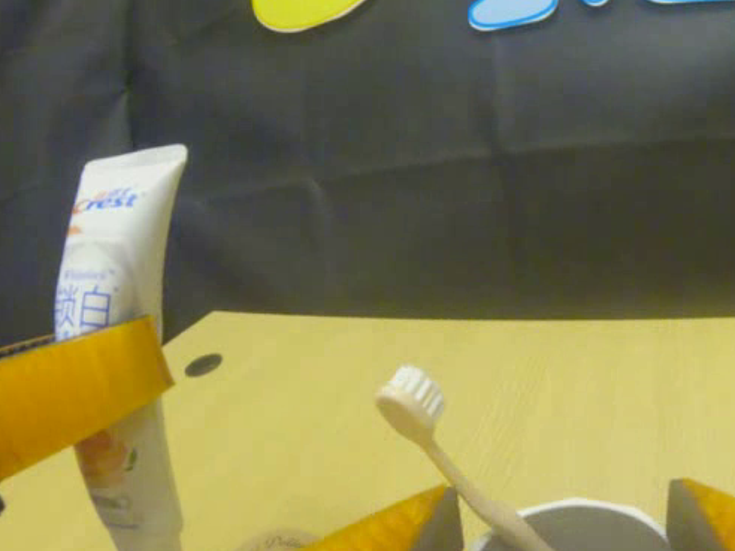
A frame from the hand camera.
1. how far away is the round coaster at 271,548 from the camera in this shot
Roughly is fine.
261mm
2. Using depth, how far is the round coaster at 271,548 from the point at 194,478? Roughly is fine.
125mm
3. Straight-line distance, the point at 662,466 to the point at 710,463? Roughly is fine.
32mm
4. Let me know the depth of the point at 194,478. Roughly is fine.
356mm
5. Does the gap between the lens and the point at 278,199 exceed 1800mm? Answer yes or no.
no
